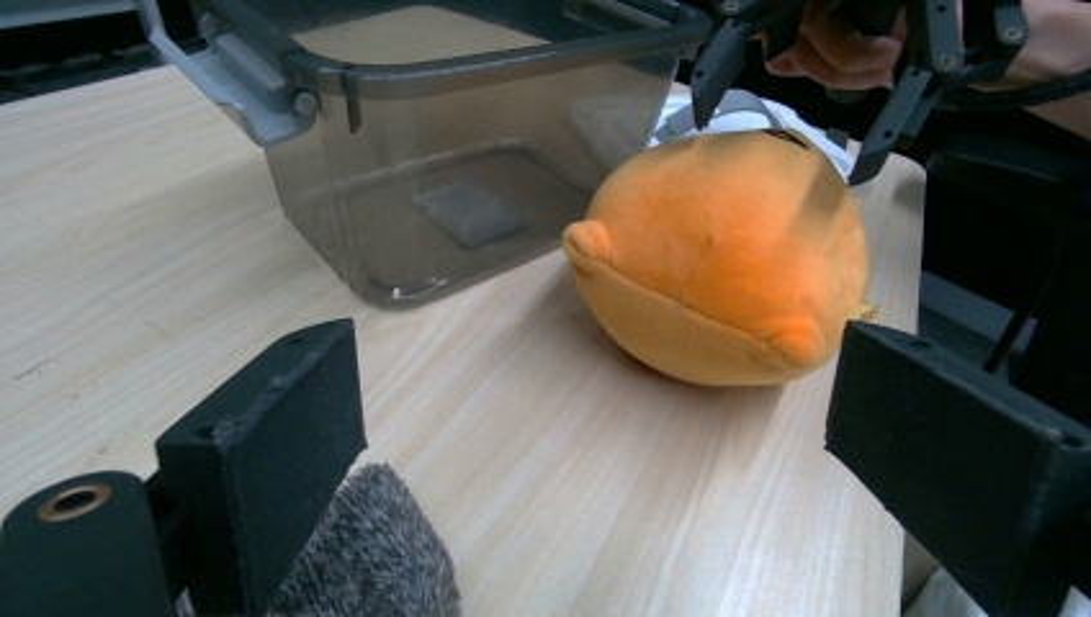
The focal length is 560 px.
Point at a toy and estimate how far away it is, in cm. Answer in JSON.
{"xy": [716, 250], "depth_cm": 21.5}
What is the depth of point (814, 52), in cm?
26.8
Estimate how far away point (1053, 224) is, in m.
0.395
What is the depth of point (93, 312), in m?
0.262
